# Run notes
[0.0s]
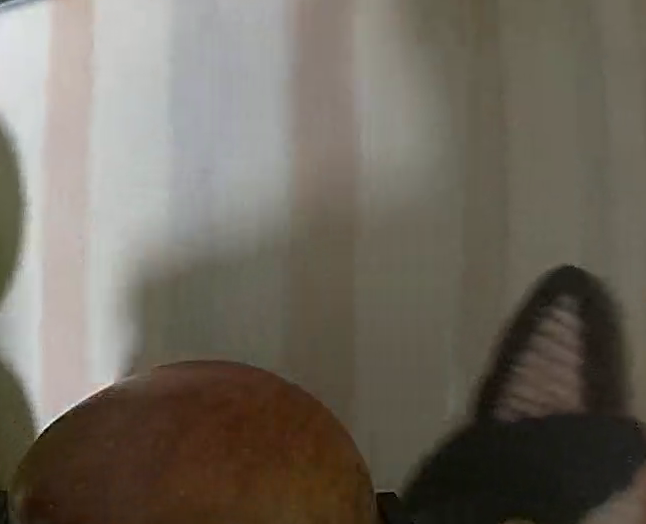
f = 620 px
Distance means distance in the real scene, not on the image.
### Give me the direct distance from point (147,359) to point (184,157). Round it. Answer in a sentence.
The distance from point (147,359) to point (184,157) is 5 centimeters.

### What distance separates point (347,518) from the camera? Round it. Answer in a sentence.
Looking through the camera, point (347,518) is about 9 centimeters away.

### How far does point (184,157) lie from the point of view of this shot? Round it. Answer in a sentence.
Judging by eye, point (184,157) is 14 centimeters from the camera.

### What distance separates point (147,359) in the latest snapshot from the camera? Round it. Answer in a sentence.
The distance between the lens and point (147,359) in the latest snapshot is 14 centimeters.

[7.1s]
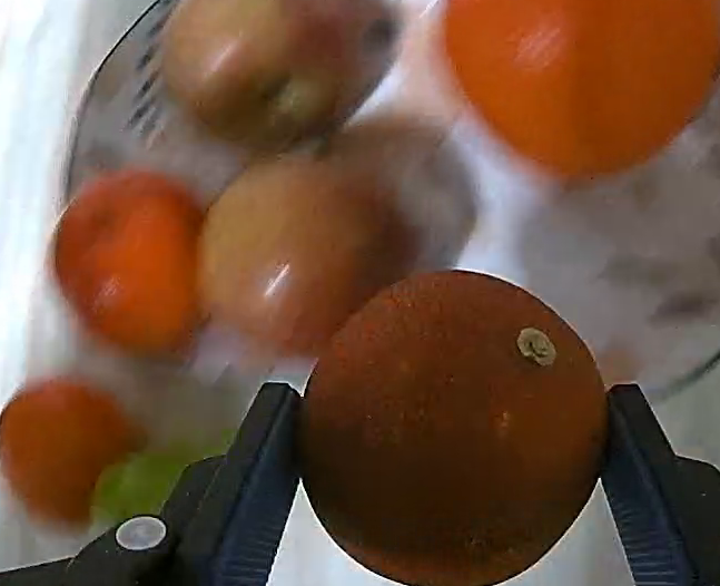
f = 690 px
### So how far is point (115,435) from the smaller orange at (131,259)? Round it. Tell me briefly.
Straight-line distance, point (115,435) to the smaller orange at (131,259): 8 centimeters.

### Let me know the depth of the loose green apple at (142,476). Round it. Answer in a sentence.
The distance between the camera and the loose green apple at (142,476) comes out to 22 centimeters.

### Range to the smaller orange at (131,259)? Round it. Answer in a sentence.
The depth of the smaller orange at (131,259) is 21 centimeters.

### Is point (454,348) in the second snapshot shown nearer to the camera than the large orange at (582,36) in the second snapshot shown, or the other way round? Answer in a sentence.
Between the large orange at (582,36) in the second snapshot shown and point (454,348) in the second snapshot shown, the one closer to the camera is point (454,348) in the second snapshot shown.

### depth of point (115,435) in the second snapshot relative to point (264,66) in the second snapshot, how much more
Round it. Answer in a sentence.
The range offset of point (115,435) in the second snapshot beyond point (264,66) in the second snapshot is 6 centimeters.

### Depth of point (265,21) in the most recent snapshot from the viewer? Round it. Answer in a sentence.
Point (265,21) in the most recent snapshot lies at roughly 19 centimeters from the camera.

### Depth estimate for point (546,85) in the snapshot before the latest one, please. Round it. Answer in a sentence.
Judging by eye, point (546,85) in the snapshot before the latest one is 13 centimeters from the camera.

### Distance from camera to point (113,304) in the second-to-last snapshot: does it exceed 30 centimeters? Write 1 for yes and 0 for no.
0

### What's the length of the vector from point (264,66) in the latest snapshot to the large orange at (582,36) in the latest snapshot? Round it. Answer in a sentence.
The segment joining point (264,66) in the latest snapshot and the large orange at (582,36) in the latest snapshot has a length of 10 centimeters.

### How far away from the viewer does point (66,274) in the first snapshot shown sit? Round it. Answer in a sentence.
From the lens, point (66,274) in the first snapshot shown is about 15 centimeters away.

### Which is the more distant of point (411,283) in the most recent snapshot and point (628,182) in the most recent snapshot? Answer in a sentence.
Of point (411,283) in the most recent snapshot and point (628,182) in the most recent snapshot, the camera is farther from point (628,182) in the most recent snapshot.

